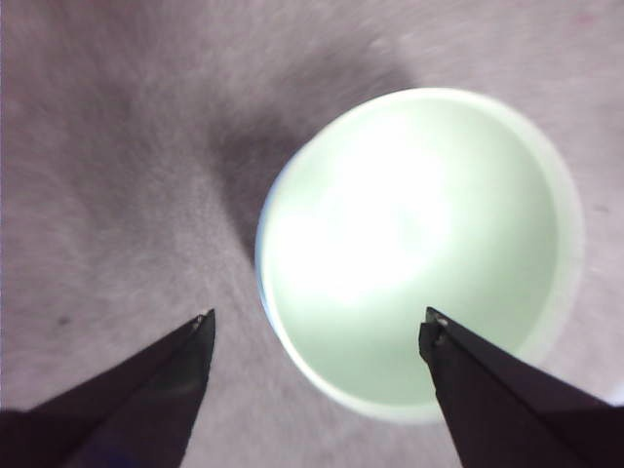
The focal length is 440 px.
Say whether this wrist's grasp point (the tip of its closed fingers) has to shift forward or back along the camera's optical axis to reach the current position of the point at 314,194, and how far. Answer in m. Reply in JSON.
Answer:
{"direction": "forward", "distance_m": 0.109}

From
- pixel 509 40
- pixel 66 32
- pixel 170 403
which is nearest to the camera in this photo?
pixel 170 403

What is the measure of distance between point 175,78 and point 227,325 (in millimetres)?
136

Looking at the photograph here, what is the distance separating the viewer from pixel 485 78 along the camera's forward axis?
0.957 feet

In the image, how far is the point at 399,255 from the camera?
266mm

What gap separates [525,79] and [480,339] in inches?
10.03

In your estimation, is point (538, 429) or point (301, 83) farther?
point (301, 83)

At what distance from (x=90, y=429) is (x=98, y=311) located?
6.79 inches

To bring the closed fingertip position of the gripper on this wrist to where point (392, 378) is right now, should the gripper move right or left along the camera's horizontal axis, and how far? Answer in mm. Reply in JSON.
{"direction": "right", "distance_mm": 36}

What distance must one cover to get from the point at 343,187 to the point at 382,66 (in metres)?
0.08

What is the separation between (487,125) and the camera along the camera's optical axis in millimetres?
220

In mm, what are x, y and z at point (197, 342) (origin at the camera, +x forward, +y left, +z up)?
(114, 31, -28)

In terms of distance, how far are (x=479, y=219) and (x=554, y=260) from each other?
0.141ft

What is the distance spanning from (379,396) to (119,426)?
14.7 cm

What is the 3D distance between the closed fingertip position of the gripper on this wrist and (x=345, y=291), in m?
0.12

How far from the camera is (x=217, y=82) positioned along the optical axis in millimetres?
243

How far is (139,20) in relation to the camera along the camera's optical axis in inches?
9.08

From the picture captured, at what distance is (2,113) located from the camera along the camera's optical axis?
21.4 cm

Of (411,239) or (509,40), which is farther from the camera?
(509,40)

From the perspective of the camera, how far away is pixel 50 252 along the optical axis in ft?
0.72

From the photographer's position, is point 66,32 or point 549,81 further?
point 549,81

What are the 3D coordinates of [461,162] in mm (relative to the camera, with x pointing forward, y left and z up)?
(239, -77, 39)

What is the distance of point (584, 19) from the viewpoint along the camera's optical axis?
0.32 meters

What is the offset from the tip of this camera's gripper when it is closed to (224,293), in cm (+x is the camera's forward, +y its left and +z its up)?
(11.3, 5.2, -0.6)

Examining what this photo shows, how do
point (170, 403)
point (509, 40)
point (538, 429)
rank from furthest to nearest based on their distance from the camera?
1. point (509, 40)
2. point (170, 403)
3. point (538, 429)

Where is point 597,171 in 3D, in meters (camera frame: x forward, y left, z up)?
(0.324, -0.202, 0.046)

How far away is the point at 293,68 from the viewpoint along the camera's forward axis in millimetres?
255
